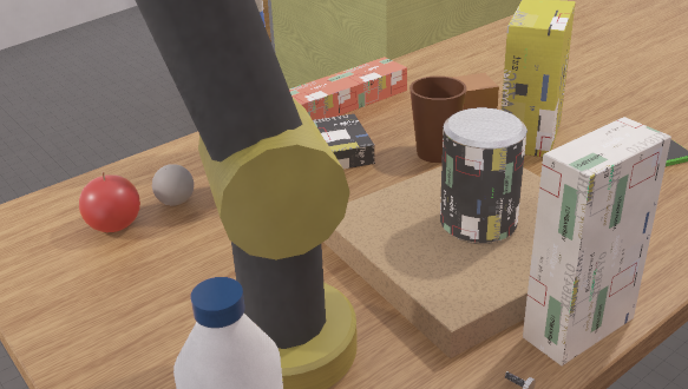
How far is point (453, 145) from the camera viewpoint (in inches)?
26.69

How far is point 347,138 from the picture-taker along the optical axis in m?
0.913

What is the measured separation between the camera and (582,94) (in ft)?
3.450

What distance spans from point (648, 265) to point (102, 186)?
54.6cm

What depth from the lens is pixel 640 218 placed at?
0.604 m

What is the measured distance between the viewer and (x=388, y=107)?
1.039m

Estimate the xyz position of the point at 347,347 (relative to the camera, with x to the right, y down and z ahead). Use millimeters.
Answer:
(3, 122, 615)

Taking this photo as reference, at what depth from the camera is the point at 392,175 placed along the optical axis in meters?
0.891

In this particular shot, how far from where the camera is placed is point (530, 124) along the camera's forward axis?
0.896 m

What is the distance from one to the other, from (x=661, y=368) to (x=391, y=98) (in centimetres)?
105.9

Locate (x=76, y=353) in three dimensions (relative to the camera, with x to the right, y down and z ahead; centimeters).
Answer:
(-23.2, 13.7, 66.0)

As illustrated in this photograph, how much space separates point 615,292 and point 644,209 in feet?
0.252

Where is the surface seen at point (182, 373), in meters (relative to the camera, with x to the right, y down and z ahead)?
(-0.096, 0.106, 0.454)

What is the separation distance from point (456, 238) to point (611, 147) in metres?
0.204

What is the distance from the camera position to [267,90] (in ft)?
1.618

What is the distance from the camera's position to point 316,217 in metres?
0.533

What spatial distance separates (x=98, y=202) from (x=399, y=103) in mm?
448
